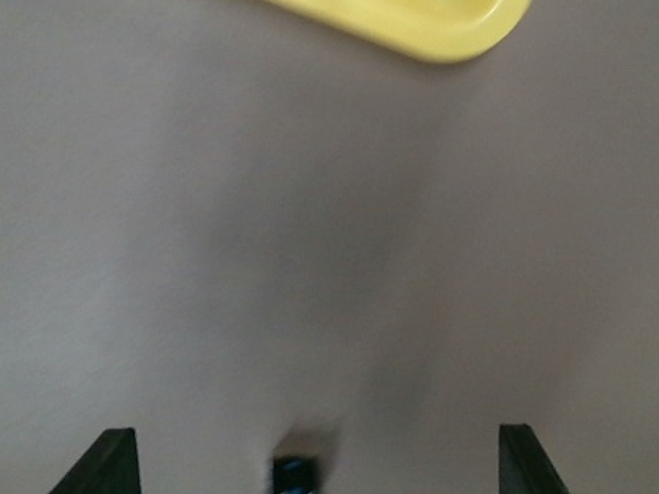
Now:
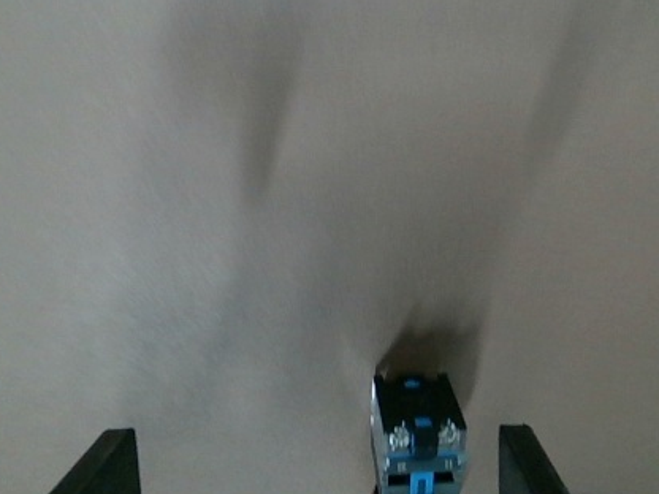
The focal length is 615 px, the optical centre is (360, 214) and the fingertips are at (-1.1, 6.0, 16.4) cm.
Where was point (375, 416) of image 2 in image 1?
[270, 481]
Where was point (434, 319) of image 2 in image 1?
[310, 424]
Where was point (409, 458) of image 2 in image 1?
out of view
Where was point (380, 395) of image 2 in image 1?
[274, 468]
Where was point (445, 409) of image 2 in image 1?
[313, 483]
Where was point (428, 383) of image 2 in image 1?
[304, 464]
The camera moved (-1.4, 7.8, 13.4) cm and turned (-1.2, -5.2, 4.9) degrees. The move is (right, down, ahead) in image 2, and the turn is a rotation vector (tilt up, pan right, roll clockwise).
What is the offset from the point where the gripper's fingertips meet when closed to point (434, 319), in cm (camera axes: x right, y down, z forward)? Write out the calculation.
Match in image 1: (310, 424)
Lens distortion: small
Without the rotation = (310, 424) rotated by (1.2, 5.2, -4.9) degrees = (383, 410)
Shift in y = 410 - 319 = 91 px
Pixels from centre = 410 - 214 = 196 px
Depth = (focal length × move down - pixels from centre × move ahead) / shift = (615 × 7.8 - 196 × 13.4) / 91 = (4797 - 2626.4) / 91 = 2170.6 / 91 = 23.9 cm
Right of the camera = (x - centre x) × depth / focal length = (434 - 360) × 23.9 / 615 = 2.9 cm
Down from the camera = (y - centre y) × depth / focal length = (319 - 214) × 23.9 / 615 = 4.1 cm
From the fingertips = (right, down, depth) - fingertips = (2.9, 4.1, 23.9) - (-1.1, 6.0, 16.4) = (4.0, -1.9, 7.5) cm
If I closed now, would that point be between the fingertips? no
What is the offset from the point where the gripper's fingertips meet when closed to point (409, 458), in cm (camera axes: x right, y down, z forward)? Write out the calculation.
Match in image 1: out of view, so can't triangulate
Depth by eye ≈ 20.9 cm
Right of the camera = (x - centre x) × depth / focal length = (409 - 360) × 20.9 / 615 = 1.7 cm
Down from the camera = (y - centre y) × depth / focal length = (458 - 214) × 20.9 / 615 = 8.3 cm
From the fingertips = (right, down, depth) - fingertips = (1.7, 8.3, 20.9) - (-1.1, 6.0, 16.4) = (2.8, 2.3, 4.5) cm
If I closed now, would that point be between the fingertips? no
